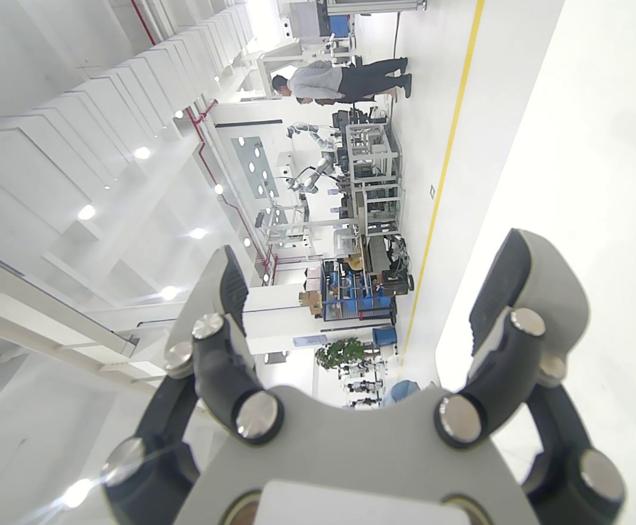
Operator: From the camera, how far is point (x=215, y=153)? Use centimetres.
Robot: I'd estimate 594.2cm.
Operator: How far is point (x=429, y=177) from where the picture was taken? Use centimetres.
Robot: Approximately 258.8cm.
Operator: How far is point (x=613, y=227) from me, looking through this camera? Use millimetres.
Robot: Estimated at 186mm.
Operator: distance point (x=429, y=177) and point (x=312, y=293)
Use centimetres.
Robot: The distance is about 375.8cm.
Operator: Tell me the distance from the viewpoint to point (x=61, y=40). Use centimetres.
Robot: Approximately 360.2cm.
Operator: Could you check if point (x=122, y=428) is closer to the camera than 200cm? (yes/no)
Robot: No
